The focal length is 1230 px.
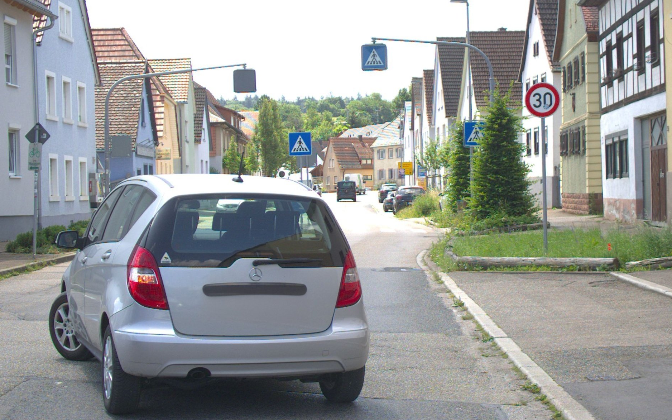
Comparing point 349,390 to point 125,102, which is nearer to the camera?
point 349,390

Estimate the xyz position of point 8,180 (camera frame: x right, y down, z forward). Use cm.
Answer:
(-859, -76, 3212)

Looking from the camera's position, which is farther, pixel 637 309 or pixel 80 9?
pixel 80 9

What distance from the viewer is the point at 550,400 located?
8880mm

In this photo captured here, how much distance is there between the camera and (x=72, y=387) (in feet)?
30.3

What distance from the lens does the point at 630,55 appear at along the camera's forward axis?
36.7 meters

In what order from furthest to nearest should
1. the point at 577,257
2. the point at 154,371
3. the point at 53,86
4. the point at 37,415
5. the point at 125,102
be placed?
1. the point at 125,102
2. the point at 53,86
3. the point at 577,257
4. the point at 37,415
5. the point at 154,371

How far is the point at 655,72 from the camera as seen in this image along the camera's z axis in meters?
32.6

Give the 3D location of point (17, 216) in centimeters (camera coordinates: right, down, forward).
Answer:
(-857, 18, 3299)

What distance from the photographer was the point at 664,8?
31.5 meters

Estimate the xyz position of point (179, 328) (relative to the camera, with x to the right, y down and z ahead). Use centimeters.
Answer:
(-97, 73, 759)

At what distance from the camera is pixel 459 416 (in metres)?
8.22

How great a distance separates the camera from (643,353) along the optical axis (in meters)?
10.6

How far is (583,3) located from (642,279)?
3185 cm

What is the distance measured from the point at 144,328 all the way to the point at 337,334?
123 centimetres

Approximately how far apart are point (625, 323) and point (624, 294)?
3214 millimetres

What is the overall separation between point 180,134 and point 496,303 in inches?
1957

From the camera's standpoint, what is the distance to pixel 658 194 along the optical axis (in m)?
33.6

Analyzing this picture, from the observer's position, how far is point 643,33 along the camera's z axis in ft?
111

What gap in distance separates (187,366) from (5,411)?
1.53 metres

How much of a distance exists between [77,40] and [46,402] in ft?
107

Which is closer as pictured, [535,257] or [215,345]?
[215,345]

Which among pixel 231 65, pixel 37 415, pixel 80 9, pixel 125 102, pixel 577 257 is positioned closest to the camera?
pixel 37 415
